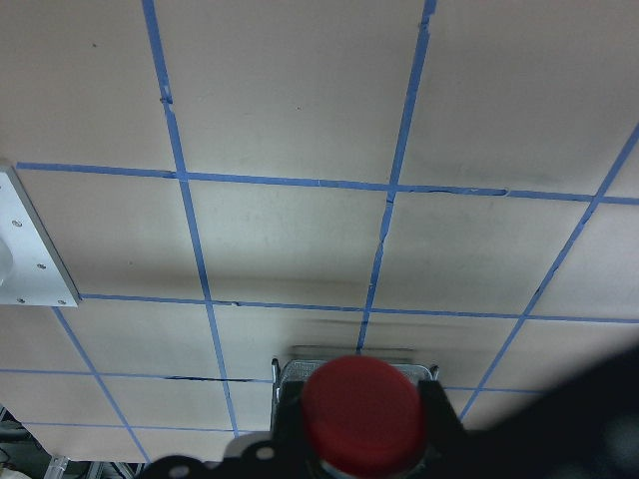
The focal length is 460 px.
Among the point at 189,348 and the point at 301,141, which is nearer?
the point at 301,141

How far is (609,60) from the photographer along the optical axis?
417 mm

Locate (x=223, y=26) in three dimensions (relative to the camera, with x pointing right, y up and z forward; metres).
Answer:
(-0.088, 0.186, 0.403)

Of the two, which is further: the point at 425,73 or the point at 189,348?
the point at 189,348

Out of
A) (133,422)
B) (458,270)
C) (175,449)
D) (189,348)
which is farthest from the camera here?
(175,449)

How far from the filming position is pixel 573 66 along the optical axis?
42.2 centimetres

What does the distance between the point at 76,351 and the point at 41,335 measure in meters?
0.064

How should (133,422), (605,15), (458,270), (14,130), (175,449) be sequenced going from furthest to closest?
(175,449) → (133,422) → (458,270) → (14,130) → (605,15)

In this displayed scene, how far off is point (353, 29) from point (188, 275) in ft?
1.322

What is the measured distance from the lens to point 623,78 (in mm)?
428

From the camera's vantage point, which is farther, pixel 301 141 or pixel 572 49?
pixel 301 141

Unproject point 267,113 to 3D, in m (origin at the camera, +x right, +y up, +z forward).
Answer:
(-0.057, 0.126, 0.463)

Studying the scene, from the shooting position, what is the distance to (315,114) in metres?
0.463

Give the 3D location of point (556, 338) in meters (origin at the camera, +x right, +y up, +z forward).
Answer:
(0.374, -0.161, 0.742)

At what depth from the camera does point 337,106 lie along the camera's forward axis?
0.456m

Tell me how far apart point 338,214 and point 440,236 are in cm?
13.4

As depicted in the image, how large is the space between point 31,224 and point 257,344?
37.8 centimetres

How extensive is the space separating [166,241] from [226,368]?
33.1 cm

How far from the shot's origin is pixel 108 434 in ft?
3.484

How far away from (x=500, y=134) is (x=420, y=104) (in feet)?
0.304

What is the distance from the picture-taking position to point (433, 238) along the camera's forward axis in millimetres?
585

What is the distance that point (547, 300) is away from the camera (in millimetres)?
671

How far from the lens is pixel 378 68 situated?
16.81 inches
